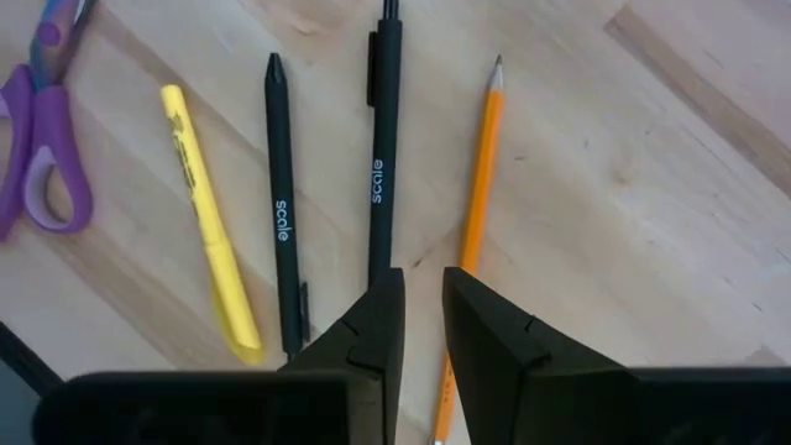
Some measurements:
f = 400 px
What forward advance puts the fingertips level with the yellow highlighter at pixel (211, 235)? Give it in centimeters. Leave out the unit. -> 8.1
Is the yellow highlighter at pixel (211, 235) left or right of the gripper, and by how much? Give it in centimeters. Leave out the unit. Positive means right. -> -9.7
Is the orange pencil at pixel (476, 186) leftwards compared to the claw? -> No
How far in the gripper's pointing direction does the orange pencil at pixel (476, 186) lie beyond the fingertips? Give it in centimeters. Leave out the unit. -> 6.8
